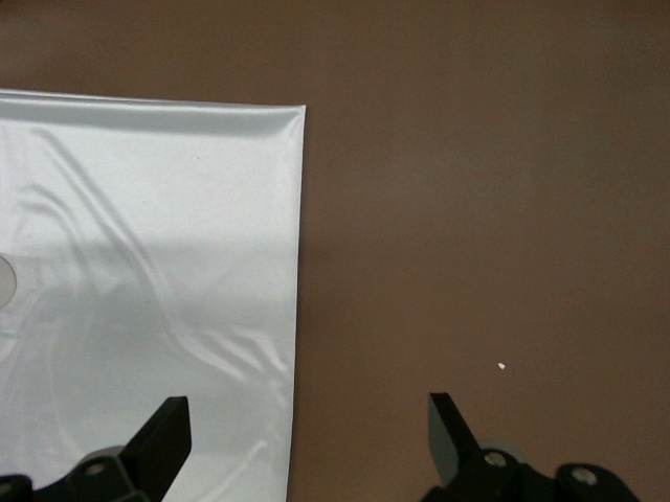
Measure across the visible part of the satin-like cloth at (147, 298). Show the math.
True span: about 41.2 cm
Edge pixels: (16, 293), (295, 304)
Span in the image = sqrt((295 - 16)^2 + (304 - 293)^2) = 279 px
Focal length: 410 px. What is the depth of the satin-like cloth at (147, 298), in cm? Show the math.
Depth = focal length * true span / span in the image = 410 * 41.2 / 279 = 60.5 cm
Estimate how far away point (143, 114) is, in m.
0.559
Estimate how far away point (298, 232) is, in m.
0.574
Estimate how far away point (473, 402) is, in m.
0.594
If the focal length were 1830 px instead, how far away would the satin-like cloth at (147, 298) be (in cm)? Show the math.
Depth = focal length * true span / span in the image = 1830 * 41.2 / 279 = 270.2 cm
